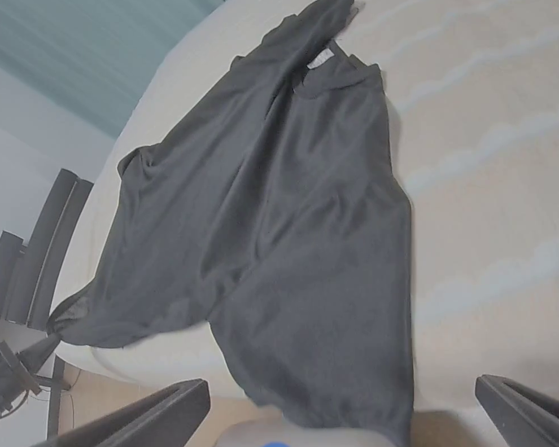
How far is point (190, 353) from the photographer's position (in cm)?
25.7

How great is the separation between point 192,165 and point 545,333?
0.405m

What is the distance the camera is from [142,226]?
44.6 cm

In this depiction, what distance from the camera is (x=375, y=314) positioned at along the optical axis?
0.151m

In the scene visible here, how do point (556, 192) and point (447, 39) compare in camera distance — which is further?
point (447, 39)

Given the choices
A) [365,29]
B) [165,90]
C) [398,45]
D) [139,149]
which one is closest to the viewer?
[398,45]

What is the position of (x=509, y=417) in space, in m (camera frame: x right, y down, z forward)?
(0.061, 0.054, 0.054)

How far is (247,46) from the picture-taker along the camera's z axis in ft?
1.688

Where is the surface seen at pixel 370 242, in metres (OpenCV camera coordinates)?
(0.054, 0.011, 0.170)

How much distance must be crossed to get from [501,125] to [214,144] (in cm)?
32.3

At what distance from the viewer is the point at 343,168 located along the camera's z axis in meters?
0.208

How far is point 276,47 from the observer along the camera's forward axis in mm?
369

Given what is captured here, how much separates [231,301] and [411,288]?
139mm

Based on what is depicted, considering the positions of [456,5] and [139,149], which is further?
[139,149]

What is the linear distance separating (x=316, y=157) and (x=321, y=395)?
0.174 meters

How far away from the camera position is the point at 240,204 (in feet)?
0.882

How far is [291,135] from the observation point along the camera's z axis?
0.874 ft

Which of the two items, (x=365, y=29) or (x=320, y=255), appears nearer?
(x=320, y=255)

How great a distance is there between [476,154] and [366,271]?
98 millimetres

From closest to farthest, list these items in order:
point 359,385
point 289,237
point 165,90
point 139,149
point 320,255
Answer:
point 359,385, point 320,255, point 289,237, point 139,149, point 165,90

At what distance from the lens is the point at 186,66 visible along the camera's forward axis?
2.729 ft

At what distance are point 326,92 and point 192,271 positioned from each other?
21.7cm

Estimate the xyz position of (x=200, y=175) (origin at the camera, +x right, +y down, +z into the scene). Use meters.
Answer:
(-0.100, -0.060, 0.371)
